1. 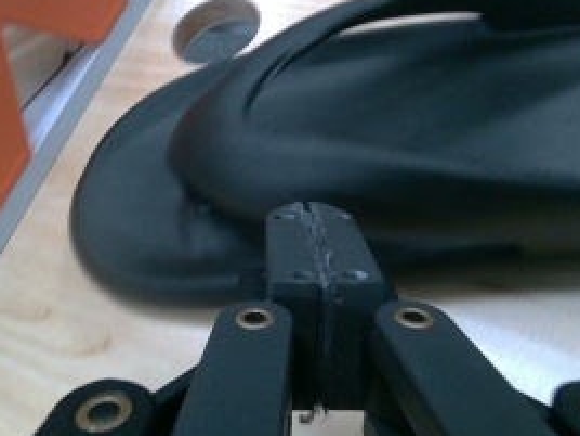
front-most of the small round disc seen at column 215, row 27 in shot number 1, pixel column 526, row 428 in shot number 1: pixel column 526, row 428 in shot number 1
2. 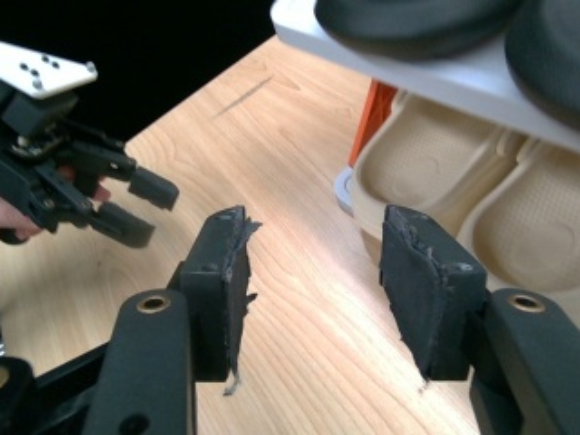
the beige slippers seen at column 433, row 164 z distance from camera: 11.2 inches
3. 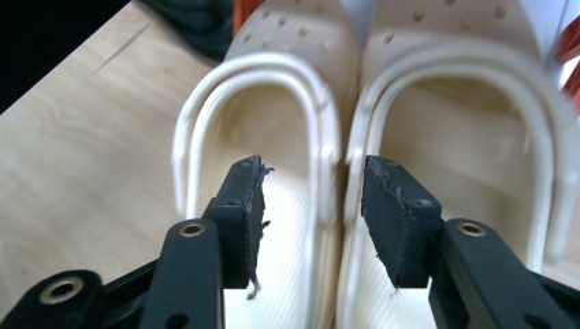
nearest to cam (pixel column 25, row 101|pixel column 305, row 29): pixel column 305, row 29
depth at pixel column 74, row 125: 12.6 inches
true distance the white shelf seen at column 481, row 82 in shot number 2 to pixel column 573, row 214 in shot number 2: 5.7 inches
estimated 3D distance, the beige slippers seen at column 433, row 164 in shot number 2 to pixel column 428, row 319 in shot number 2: 9.0 inches
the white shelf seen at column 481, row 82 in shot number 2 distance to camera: 5.6 inches
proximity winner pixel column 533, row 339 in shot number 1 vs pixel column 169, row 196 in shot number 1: pixel column 533, row 339 in shot number 1
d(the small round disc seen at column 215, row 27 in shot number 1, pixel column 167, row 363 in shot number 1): 7.4 inches
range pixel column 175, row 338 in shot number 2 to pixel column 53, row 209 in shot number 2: 9.4 inches
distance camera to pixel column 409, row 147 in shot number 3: 7.0 inches
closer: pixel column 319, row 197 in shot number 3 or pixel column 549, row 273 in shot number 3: pixel column 319, row 197 in shot number 3
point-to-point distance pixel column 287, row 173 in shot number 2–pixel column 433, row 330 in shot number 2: 12.4 inches
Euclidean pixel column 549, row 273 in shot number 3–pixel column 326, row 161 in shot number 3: 5.9 inches
